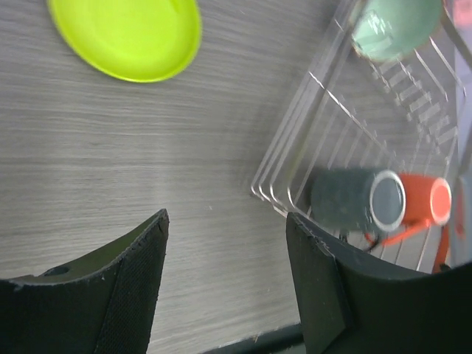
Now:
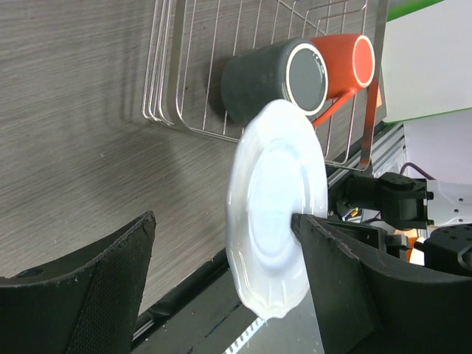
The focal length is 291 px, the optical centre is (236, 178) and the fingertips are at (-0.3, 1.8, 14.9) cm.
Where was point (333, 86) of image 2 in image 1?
[410, 213]
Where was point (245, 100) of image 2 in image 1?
[330, 203]
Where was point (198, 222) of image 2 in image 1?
[257, 295]
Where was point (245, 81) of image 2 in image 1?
[334, 189]
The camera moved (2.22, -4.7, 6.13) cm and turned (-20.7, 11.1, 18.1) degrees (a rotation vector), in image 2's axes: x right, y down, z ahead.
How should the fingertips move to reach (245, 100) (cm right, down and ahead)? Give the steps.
In image 1: (330, 203)
Lens distortion: small
Corrected for the turn = (330, 203) rotated by (20.7, -11.1, -18.1) degrees = (260, 76)
Shift in y = 76 − 100 = -24 px
Pixels from centre = 76 − 178 = -102 px
Depth = (focal length × move down − pixels from centre × move ahead) ÷ shift = (291 × (-4.7) − (-102) × 6.13) ÷ (-24) = (-1367.7 − (-625.26)) ÷ (-24) = -742.44 ÷ (-24) = 30.9 cm
Right of the camera = (x − centre x) × depth ÷ focal length = (245 − 236) × 30.9 ÷ 291 = 1.0 cm
Down from the camera = (y − centre y) × depth ÷ focal length = (100 − 178) × 30.9 ÷ 291 = -8.3 cm
From the fingertips = (right, down, depth) − fingertips = (1.0, -8.3, 30.9) − (-0.3, 1.8, 14.9) = (1.3, -10.1, 16.0) cm
Between the fingers? no
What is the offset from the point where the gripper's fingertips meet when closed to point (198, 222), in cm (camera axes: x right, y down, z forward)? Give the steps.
In image 1: (257, 295)
Lens distortion: small
Corrected for the turn = (257, 295) rotated by (20.7, -11.1, -18.1) degrees = (218, 183)
Shift in y = 183 − 222 = -39 px
Pixels from centre = 183 − 178 = 5 px
Depth = (focal length × move down − pixels from centre × move ahead) ÷ shift = (291 × (-4.7) − 5 × 6.13) ÷ (-39) = (-1367.7 − 30.65) ÷ (-39) = -1398.35 ÷ (-39) = 35.9 cm
Right of the camera = (x − centre x) × depth ÷ focal length = (198 − 236) × 35.9 ÷ 291 = -4.7 cm
Down from the camera = (y − centre y) × depth ÷ focal length = (222 − 178) × 35.9 ÷ 291 = 5.4 cm
From the fingertips = (right, down, depth) − fingertips = (-4.7, 5.4, 35.9) − (-0.3, 1.8, 14.9) = (-4.4, 3.6, 21.0) cm
Between the fingers? no
